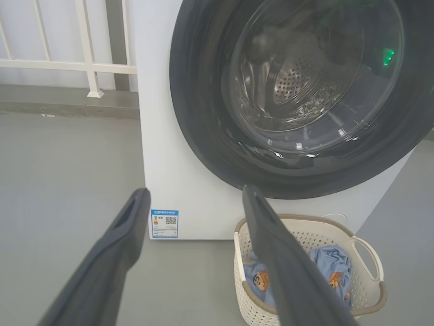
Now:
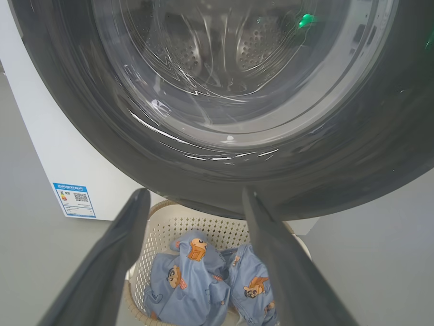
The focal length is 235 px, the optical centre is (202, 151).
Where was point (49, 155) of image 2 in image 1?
[156, 185]
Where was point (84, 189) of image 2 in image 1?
[176, 212]
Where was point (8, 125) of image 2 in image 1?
[63, 161]
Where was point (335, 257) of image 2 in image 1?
hidden
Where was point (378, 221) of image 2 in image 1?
[402, 224]
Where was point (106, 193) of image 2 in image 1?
[194, 214]
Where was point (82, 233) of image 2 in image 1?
[166, 253]
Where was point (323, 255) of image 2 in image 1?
[366, 255]
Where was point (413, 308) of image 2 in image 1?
out of view
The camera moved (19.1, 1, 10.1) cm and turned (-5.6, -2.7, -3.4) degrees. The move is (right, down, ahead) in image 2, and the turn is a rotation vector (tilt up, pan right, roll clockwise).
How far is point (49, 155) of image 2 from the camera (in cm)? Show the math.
Same point in image 1: (156, 185)
Lens distortion: small
With the camera's turn undone = (156, 185) rotated by (5.6, 2.7, 3.4) degrees = (167, 159)
Parallax in x = 167 − 49 = 118 px
Pixels from centre = 167 − 202 = -35 px
Depth = (focal length × move right − pixels from centre × move ahead) / parallax = (235 × 19.1 − (-35) × 10.1) / 118 = (4488.5 − (-353.5)) / 118 = 4842 / 118 = 41.0 cm
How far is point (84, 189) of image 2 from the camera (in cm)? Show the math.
Same point in image 1: (176, 212)
Lens distortion: small
With the camera's turn undone = (176, 212) rotated by (5.6, 2.7, 3.4) degrees = (185, 187)
Parallax in x = 185 − 84 = 101 px
Pixels from centre = 185 − 202 = -17 px
Depth = (focal length × move right − pixels from centre × move ahead) / parallax = (235 × 19.1 − (-17) × 10.1) / 101 = (4488.5 − (-171.7)) / 101 = 4660.2 / 101 = 46.1 cm
